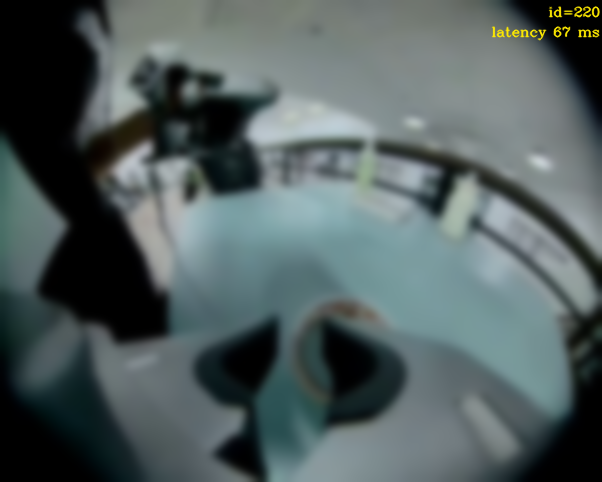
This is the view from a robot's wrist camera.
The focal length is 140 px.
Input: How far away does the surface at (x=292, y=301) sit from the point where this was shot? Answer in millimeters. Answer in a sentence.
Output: The depth at the surface at (x=292, y=301) is 165 mm.
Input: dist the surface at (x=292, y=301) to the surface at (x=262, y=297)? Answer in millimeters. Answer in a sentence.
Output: A string stretched from the surface at (x=292, y=301) to the surface at (x=262, y=297) would measure 37 mm.
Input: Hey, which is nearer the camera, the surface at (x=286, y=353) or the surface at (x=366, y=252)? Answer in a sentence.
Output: In this photo, of the surface at (x=286, y=353) and the surface at (x=366, y=252), the one closer to the camera is the surface at (x=286, y=353).
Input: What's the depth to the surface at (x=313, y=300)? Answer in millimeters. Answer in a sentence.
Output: The camera is separated from the surface at (x=313, y=300) by 167 mm.
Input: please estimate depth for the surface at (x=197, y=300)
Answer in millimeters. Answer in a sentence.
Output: The surface at (x=197, y=300) appears at a camera distance of 152 mm.
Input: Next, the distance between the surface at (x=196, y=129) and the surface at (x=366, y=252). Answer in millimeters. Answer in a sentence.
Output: The distance of the surface at (x=196, y=129) from the surface at (x=366, y=252) is about 329 mm.
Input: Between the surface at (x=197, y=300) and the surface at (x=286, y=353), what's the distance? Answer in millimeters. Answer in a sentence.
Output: The distance of the surface at (x=197, y=300) from the surface at (x=286, y=353) is about 129 mm.
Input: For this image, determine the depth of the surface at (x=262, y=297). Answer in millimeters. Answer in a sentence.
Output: The depth at the surface at (x=262, y=297) is 169 mm.
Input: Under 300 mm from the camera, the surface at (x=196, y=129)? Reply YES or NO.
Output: YES
